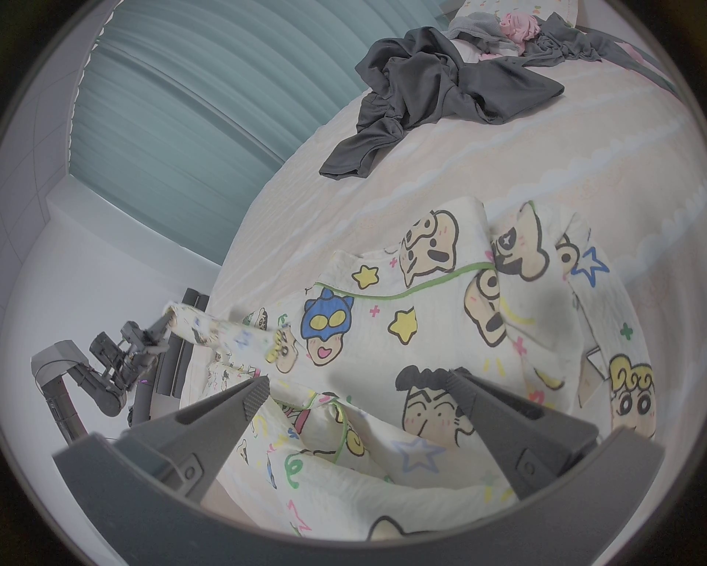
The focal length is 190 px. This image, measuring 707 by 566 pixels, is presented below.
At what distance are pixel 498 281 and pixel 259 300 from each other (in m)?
0.334

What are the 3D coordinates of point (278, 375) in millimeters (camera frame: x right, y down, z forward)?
(-66, 81, 152)

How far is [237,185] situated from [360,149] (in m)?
1.668

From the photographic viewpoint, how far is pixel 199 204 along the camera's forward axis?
1469 mm

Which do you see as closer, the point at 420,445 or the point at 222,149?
the point at 420,445

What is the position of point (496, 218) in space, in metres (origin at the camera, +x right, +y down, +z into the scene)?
(0.096, -0.043, 0.105)

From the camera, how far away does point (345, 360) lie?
118mm

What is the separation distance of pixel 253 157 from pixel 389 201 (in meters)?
1.589

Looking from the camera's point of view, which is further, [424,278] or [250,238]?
[250,238]

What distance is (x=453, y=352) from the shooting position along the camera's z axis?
8.3 cm

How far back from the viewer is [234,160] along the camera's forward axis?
1206 mm

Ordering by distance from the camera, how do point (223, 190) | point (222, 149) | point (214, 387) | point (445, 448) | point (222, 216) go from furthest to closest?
point (222, 216)
point (223, 190)
point (222, 149)
point (214, 387)
point (445, 448)

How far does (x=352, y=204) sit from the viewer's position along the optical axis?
0.748ft

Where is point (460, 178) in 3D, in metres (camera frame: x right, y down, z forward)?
(0.092, -0.091, 0.137)

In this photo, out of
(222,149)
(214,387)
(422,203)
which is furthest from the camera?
(222,149)

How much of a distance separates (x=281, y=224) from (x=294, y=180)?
0.264 meters

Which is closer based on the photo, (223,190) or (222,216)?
(223,190)

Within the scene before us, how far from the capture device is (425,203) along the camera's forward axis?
0.152 meters

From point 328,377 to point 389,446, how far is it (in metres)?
0.057

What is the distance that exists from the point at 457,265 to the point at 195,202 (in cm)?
222.5

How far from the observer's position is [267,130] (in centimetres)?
105.8

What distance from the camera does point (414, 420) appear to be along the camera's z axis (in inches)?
3.21

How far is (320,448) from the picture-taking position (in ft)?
0.328
